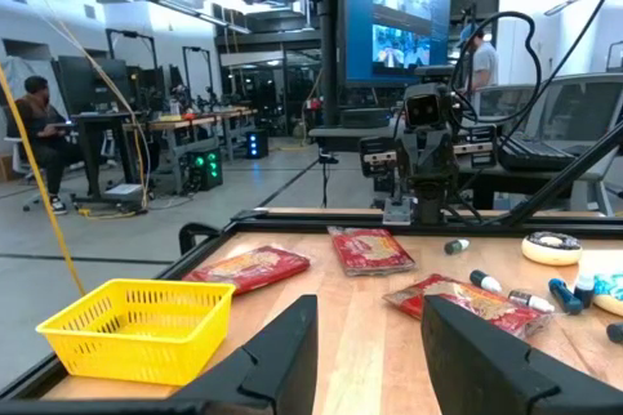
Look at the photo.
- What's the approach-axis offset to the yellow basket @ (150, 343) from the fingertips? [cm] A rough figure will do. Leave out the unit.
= 20
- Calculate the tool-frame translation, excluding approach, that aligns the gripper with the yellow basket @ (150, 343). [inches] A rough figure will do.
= left by 6, down by 6
